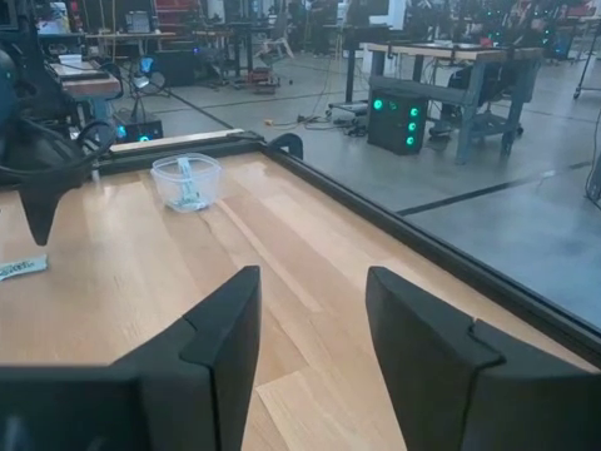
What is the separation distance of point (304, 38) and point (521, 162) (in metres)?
2.83

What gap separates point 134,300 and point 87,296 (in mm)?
49

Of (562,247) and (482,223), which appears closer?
(562,247)

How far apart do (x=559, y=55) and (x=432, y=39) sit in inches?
92.36

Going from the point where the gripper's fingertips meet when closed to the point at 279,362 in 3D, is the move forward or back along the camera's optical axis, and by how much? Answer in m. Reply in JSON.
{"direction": "forward", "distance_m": 0.206}

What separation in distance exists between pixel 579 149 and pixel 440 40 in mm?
1543

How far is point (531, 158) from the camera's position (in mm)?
3399

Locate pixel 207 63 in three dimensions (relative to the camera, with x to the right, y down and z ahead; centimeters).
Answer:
(-106.7, -184.8, 452.7)

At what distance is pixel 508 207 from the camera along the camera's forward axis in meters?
2.56

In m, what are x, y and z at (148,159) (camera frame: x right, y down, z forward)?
(-0.278, -0.120, 0.720)

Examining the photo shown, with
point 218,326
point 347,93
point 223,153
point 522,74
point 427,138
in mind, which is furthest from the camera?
point 347,93

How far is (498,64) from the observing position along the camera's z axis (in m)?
3.27

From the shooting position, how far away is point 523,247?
7.012 ft

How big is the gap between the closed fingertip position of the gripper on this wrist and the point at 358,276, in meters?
0.32

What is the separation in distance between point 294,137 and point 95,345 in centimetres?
56.9

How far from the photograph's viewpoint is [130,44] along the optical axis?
12.319 feet

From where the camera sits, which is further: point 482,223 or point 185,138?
point 482,223

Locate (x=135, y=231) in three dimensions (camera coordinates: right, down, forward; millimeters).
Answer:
(-211, 7, 503)

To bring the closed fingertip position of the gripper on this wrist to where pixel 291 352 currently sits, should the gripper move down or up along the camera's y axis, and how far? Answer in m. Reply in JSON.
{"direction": "down", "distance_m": 0.084}

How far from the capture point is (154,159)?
72.8 centimetres

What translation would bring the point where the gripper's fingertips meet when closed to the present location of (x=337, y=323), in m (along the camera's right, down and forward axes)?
(0.029, 0.068, 0.249)

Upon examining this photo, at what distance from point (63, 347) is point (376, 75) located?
11.849ft

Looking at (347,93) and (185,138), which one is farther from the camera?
(347,93)

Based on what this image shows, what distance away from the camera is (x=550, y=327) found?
35.8 cm

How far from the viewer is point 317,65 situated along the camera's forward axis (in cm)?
495.3

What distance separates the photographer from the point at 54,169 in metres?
0.35

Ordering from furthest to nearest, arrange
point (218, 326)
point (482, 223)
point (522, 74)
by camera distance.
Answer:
point (522, 74)
point (482, 223)
point (218, 326)
